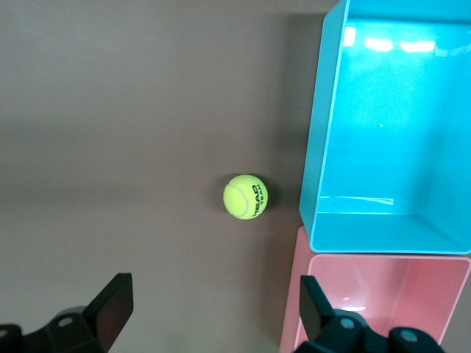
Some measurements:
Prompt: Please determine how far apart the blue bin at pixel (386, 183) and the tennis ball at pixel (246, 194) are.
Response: 9.6 inches.

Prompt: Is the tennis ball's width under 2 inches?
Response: No.

